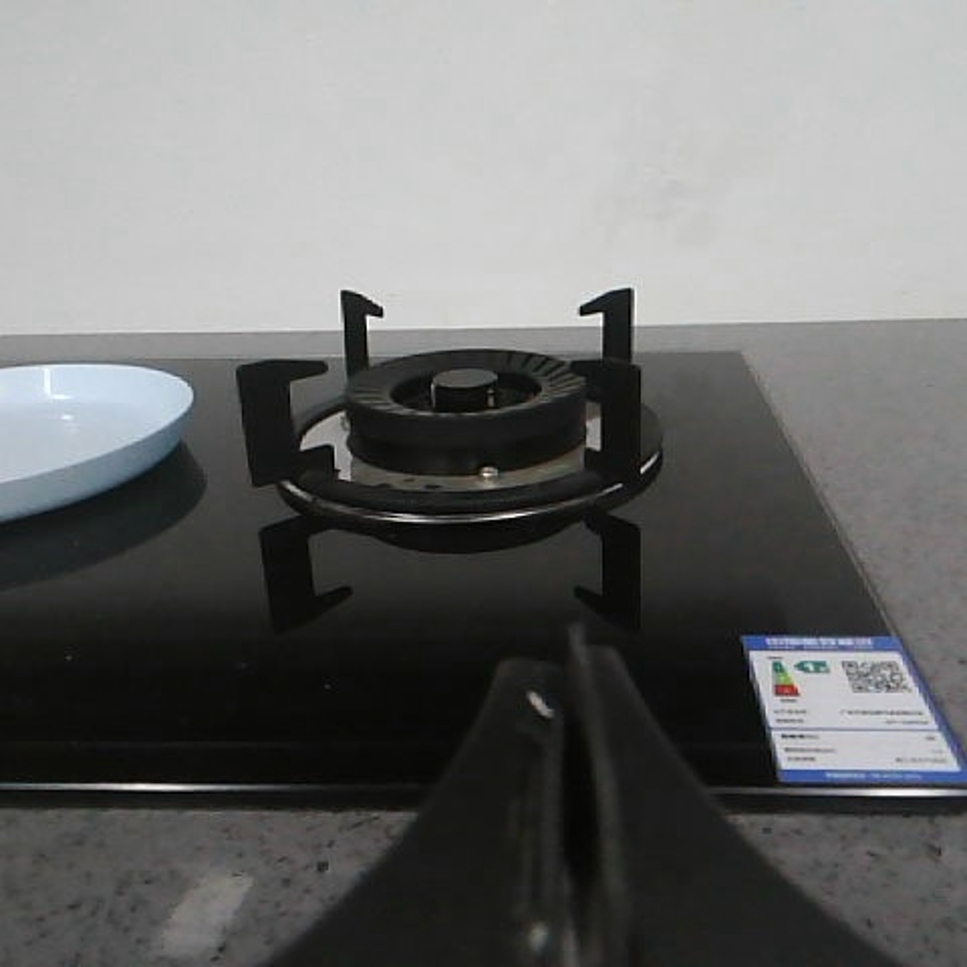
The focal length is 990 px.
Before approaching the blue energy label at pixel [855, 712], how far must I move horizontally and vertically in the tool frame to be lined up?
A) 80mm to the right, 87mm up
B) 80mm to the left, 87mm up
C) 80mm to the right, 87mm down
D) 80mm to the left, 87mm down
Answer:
C
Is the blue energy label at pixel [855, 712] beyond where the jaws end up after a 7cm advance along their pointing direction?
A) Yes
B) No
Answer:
A
